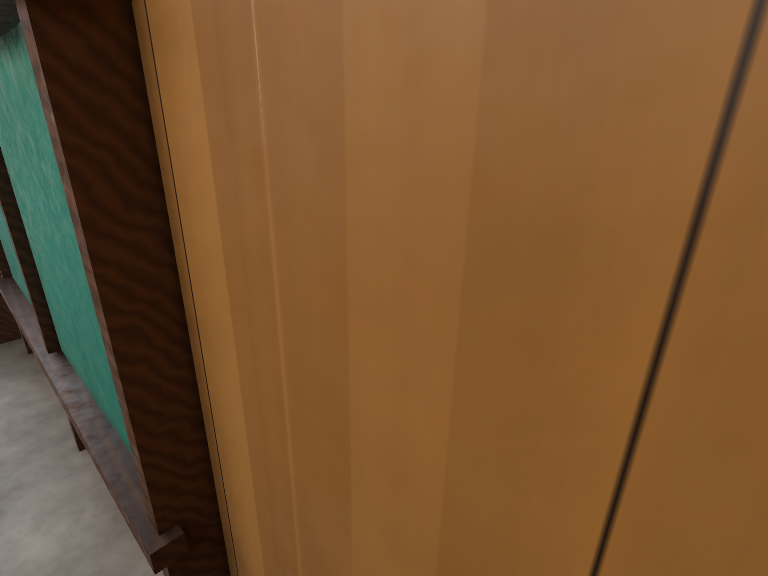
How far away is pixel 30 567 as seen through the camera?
4.302ft

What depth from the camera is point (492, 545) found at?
0.401 metres

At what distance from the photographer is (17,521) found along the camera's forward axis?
1.457m

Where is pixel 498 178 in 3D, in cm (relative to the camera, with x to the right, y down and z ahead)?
(8.0, -7.7, 30.1)

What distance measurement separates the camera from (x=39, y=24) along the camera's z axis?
0.569 m

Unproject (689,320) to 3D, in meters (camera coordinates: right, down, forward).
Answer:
(0.172, 0.018, 0.242)

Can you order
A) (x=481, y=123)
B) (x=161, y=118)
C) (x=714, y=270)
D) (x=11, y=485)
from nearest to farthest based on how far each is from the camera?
(x=714, y=270) → (x=481, y=123) → (x=161, y=118) → (x=11, y=485)

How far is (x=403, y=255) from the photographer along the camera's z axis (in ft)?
1.259

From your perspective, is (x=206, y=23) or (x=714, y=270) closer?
(x=714, y=270)

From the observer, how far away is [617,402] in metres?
0.283

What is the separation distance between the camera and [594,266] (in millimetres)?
271

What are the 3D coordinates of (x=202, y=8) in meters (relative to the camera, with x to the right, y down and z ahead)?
(-0.214, -0.329, 0.506)

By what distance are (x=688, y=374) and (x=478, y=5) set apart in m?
0.263

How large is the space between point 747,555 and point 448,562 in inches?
11.08

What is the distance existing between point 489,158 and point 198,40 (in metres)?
0.437

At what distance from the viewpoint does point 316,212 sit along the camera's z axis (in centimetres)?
45.6

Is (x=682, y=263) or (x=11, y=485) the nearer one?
(x=682, y=263)

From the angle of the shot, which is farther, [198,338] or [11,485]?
[11,485]

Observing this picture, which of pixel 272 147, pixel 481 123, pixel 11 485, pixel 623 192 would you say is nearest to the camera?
pixel 623 192

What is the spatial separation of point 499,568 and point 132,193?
730 mm

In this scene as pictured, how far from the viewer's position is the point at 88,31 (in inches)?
23.89

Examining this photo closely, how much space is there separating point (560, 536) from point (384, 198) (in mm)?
314

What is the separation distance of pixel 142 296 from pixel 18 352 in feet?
7.948
